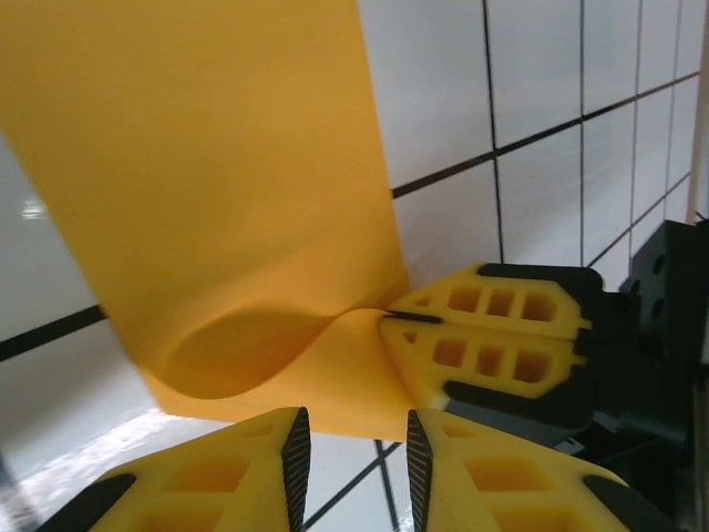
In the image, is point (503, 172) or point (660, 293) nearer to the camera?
point (660, 293)

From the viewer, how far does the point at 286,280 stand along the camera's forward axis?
13.2cm

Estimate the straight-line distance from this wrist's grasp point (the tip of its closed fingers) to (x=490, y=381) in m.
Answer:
0.051

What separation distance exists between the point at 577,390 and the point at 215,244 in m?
0.104

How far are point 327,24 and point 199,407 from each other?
0.378ft

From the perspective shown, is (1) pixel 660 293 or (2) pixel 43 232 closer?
(2) pixel 43 232

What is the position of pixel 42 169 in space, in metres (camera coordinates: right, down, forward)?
(-0.063, -0.020, 0.088)

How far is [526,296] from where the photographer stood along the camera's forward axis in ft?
0.463

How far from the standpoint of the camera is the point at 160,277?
0.351ft

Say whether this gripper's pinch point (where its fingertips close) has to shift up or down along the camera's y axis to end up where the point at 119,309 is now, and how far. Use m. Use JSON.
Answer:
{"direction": "up", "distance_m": 0.025}

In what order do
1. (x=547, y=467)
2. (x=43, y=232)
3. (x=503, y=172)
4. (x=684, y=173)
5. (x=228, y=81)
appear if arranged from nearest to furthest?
1. (x=547, y=467)
2. (x=43, y=232)
3. (x=228, y=81)
4. (x=503, y=172)
5. (x=684, y=173)

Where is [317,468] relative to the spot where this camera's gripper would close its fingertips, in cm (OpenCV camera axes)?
(-1.4, 3.6, 5.9)

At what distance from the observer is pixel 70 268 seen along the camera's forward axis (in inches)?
3.69

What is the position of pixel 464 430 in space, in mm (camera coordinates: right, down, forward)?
(20, 29, 79)

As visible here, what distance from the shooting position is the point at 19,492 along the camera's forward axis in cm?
9.3

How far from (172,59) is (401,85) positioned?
0.264ft

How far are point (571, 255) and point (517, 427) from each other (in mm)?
190

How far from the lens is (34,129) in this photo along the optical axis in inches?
3.39

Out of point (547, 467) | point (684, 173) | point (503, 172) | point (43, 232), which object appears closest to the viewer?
point (547, 467)

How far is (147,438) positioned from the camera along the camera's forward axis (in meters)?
0.111

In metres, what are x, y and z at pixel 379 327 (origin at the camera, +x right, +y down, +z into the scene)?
(0.009, 0.021, 0.155)

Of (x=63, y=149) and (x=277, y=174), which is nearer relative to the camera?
(x=63, y=149)

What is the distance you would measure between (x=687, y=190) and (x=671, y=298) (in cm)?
45.0

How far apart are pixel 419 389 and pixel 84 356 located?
0.092 metres

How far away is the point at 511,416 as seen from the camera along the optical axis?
4.68 inches

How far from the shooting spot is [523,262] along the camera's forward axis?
23.5 cm

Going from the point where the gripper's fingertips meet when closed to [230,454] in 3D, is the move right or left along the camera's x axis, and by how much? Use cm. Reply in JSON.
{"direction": "left", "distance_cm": 2.1}
